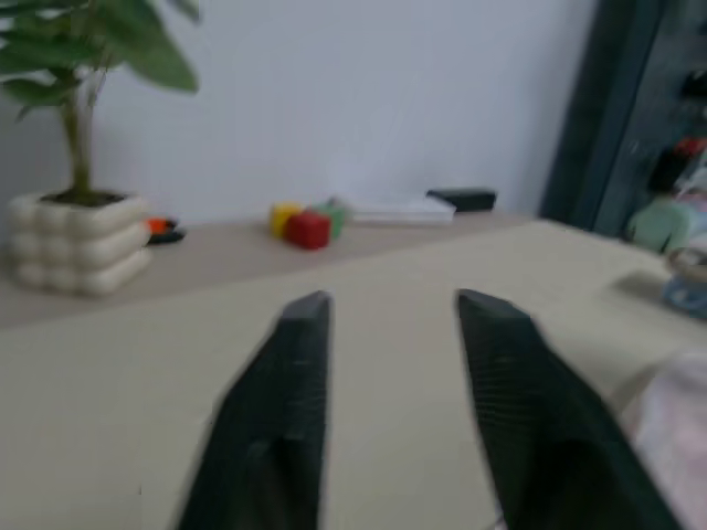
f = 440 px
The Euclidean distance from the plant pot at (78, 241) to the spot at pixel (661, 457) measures 18 inches.
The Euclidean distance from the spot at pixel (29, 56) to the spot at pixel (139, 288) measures 8 inches.
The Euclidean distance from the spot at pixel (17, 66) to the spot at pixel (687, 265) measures 27 inches.
